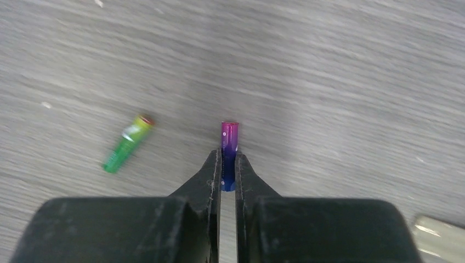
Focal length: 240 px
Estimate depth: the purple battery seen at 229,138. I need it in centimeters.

That's 14 cm.

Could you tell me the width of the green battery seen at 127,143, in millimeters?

That'd be about 11 mm.

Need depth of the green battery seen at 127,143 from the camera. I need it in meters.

Roughly 0.14 m.

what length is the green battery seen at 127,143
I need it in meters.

Estimated 0.04 m.

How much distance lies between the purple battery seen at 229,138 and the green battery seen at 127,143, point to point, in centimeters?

Estimated: 6 cm.

